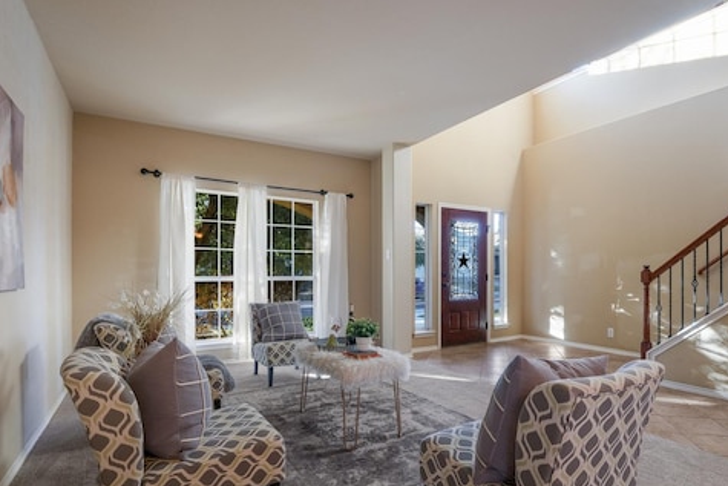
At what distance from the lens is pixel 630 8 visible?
2592 mm

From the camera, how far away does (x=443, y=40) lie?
10.2 ft

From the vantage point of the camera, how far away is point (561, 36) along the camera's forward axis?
9.69ft

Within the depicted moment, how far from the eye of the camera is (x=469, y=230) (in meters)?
6.56

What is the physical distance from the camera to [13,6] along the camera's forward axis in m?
2.75

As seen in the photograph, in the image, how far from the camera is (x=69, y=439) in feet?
9.79

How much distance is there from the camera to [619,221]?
538 cm

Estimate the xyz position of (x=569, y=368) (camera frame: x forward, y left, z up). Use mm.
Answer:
(1400, -755, -461)

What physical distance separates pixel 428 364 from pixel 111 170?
423cm

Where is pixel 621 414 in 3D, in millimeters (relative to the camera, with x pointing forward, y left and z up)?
(1299, -898, -598)

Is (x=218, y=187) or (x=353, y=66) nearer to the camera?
(x=353, y=66)

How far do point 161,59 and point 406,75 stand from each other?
197 cm

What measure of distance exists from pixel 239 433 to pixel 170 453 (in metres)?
0.29

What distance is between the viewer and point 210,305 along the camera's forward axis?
5.25m

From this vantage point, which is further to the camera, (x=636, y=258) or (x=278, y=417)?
(x=636, y=258)

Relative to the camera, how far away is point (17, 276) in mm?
2587

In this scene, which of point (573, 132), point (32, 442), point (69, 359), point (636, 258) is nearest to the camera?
point (69, 359)

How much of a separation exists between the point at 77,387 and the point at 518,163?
22.6ft

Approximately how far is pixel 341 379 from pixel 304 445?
0.54 meters

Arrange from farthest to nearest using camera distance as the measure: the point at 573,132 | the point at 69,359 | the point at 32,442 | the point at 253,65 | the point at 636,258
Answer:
the point at 573,132 → the point at 636,258 → the point at 253,65 → the point at 32,442 → the point at 69,359

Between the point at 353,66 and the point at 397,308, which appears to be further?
the point at 397,308

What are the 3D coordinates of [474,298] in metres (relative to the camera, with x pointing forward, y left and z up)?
(6.43, -1.81, -0.91)

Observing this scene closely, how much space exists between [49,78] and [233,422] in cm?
331
